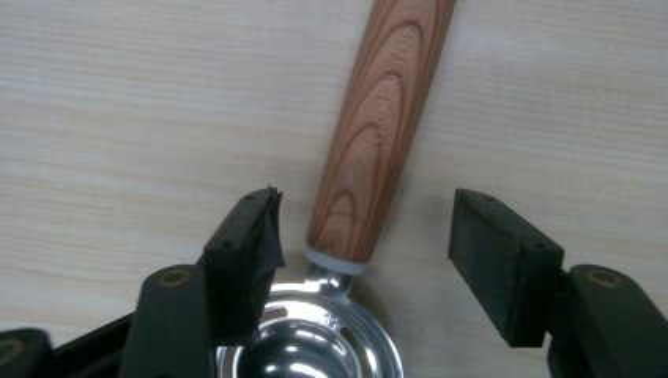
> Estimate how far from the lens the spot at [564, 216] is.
around 121 millimetres
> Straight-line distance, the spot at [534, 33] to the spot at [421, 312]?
around 105 millimetres
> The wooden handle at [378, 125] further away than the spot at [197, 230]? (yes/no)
no
